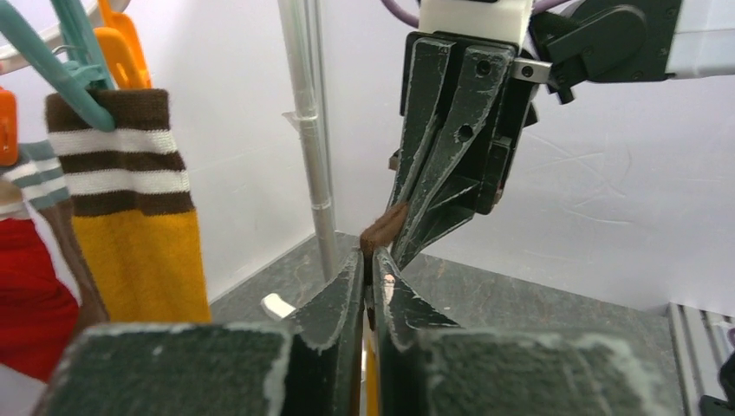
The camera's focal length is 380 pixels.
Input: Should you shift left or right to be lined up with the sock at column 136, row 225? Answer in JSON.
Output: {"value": "left"}
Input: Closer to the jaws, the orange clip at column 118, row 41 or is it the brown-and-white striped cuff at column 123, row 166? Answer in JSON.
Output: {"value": "brown-and-white striped cuff"}
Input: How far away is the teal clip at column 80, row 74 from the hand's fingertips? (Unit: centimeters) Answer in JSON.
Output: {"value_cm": 14.2}
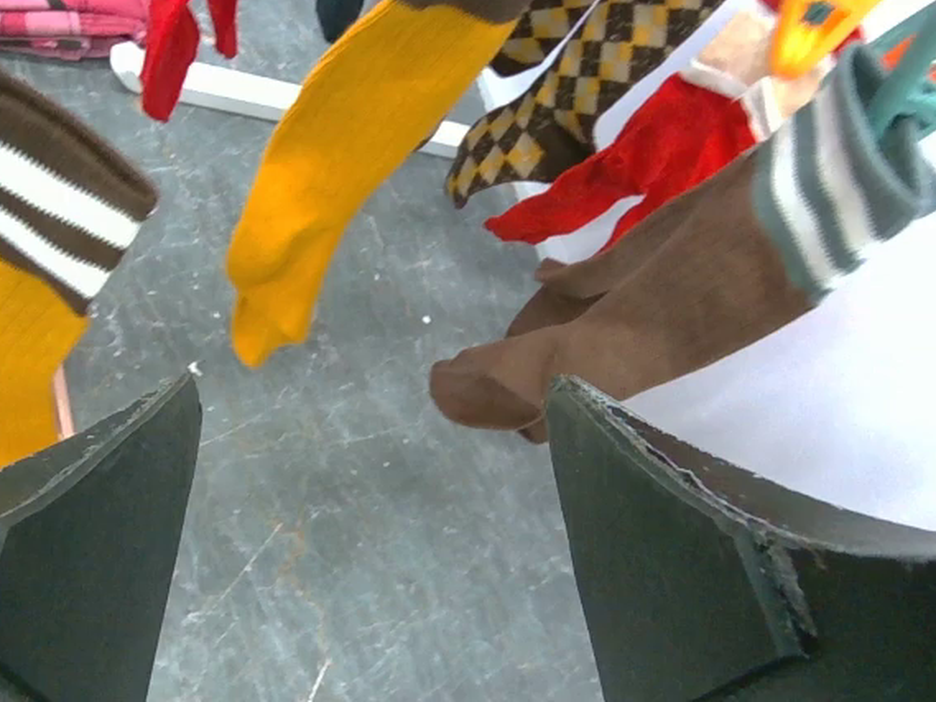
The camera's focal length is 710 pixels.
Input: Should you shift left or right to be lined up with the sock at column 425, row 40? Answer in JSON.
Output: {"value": "right"}
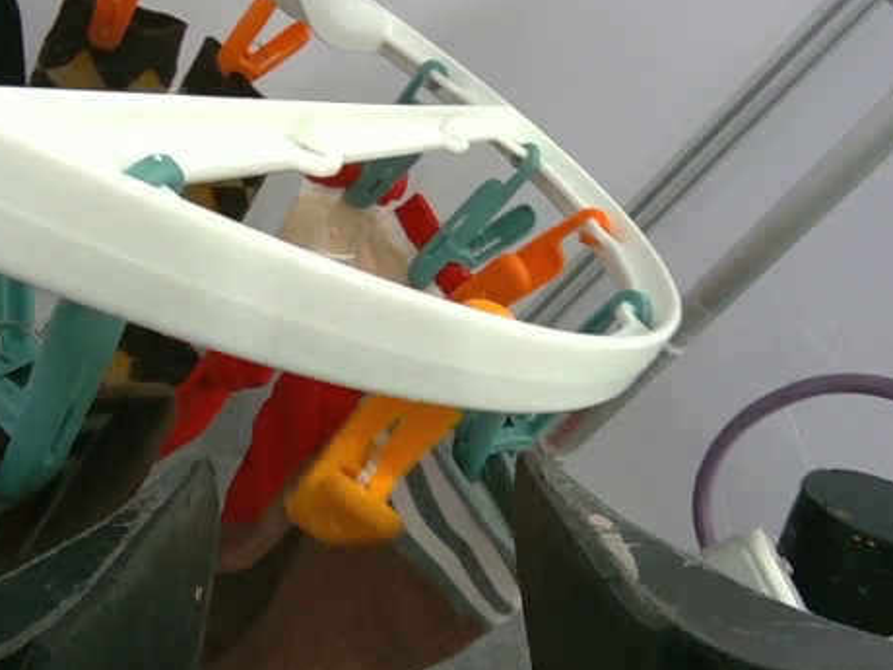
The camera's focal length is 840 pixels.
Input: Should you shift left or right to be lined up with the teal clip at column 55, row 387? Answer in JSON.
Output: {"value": "left"}
